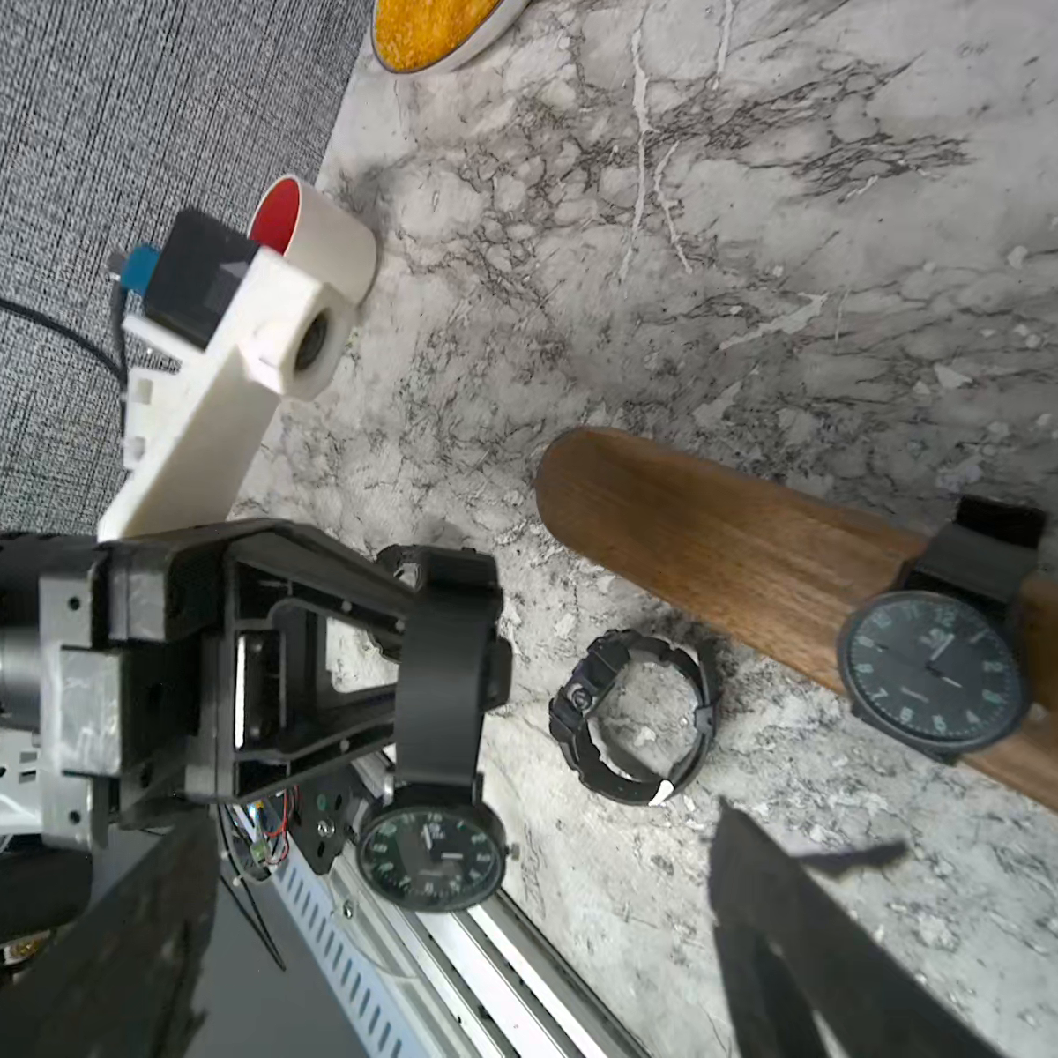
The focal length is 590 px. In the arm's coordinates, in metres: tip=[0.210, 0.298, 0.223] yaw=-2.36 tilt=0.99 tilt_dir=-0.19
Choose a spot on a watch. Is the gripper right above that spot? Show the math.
Watch: pixel (430, 855)
Spot straight below the gripper: (799, 767)
Gap right in the image ≈ -0.060 m
Gap up in the image ≈ -0.016 m
Image right, in the arm's axes = (cos(yaw), sin(yaw)) = (cos(-2.36), sin(-2.36)) = (-0.710, -0.704)
Image up, in the arm's axes = (-sin(yaw), cos(yaw)) = (0.704, -0.710)
Move = gap right × image right + gap up × image up = -0.060 × (-0.710, -0.704) + (-0.016) × (0.704, -0.710) = (0.031, 0.054) m
New position = tip + move = (0.210, 0.298) + (0.031, 0.054) = (0.241, 0.352) m
Length of the move = √(0.031² + 0.054²) = 0.062 m
Lined up (within 0.02 m)? 0.062 ≥ 0.02, so no
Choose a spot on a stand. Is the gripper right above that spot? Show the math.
Stand: pixel (739, 568)
Spot straight below the gripper: (799, 767)
Gap right in the image ≈ 0.012 m, ignoring height (the point only appears left of the landing spot because of the viewpoint)
Gap up in the image ≈ 0.063 m
Image right, in the arm's axes = (cos(yaw), sin(yaw)) = (cos(-2.36), sin(-2.36)) = (-0.710, -0.704)
Image up, in the arm's axes = (-sin(yaw), cos(yaw)) = (0.704, -0.710)
Move = gap right × image right + gap up × image up = 0.012 × (-0.710, -0.704) + 0.063 × (0.704, -0.710) = (0.036, -0.053) m
New position = tip + move = (0.210, 0.298) + (0.036, -0.053) = (0.246, 0.245) m
Length of the move = √(0.036² + (-0.053)²) = 0.064 m
Lined up (within 0.02 m)? 0.064 ≥ 0.02, so no
